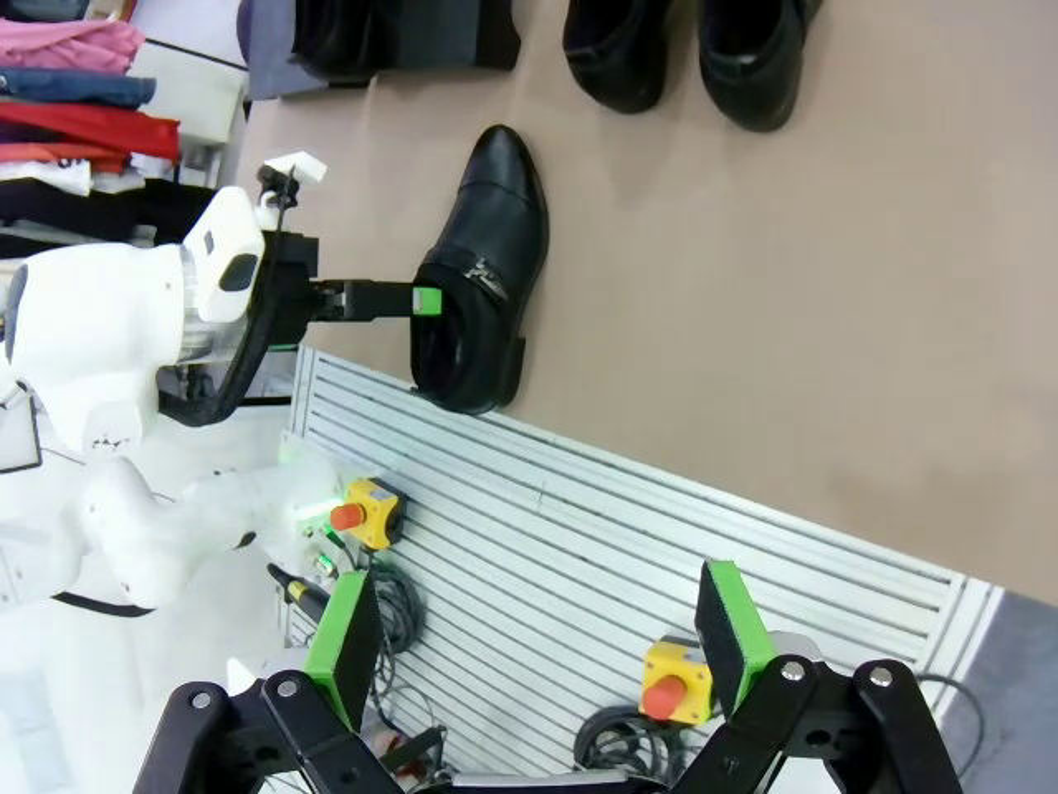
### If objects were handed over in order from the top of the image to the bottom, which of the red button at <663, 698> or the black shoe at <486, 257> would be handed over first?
the black shoe

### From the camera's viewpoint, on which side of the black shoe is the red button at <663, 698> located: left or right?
right

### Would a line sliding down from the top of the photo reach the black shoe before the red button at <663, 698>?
yes

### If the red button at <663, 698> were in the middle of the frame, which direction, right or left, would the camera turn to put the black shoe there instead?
left

